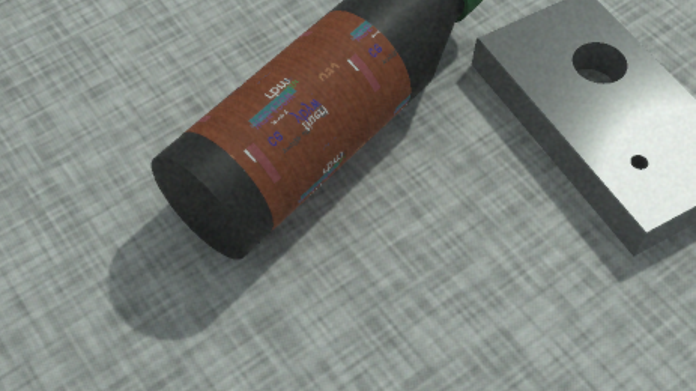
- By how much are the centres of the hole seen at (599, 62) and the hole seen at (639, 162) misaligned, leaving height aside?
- 0.05m
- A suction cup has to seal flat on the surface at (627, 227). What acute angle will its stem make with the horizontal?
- 0 deg
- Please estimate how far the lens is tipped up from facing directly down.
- 33 deg
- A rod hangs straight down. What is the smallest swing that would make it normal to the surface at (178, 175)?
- 90 deg
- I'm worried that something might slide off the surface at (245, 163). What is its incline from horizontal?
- 26 deg
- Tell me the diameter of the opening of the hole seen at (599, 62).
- 0.02m
